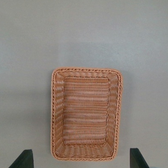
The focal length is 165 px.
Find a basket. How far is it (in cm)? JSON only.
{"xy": [86, 113], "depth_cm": 63.8}
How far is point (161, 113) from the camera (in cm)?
65.0
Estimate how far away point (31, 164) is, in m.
0.146
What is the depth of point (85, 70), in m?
0.570
